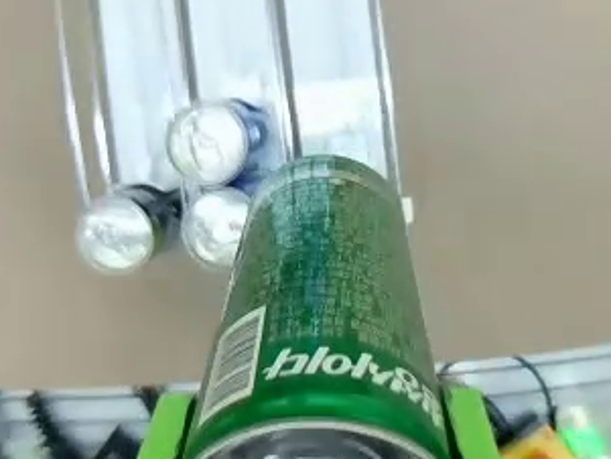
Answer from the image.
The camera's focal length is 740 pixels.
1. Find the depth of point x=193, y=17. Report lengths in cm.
55.4 cm
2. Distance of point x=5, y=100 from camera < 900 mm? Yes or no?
yes
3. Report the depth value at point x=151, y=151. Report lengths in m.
0.573 m
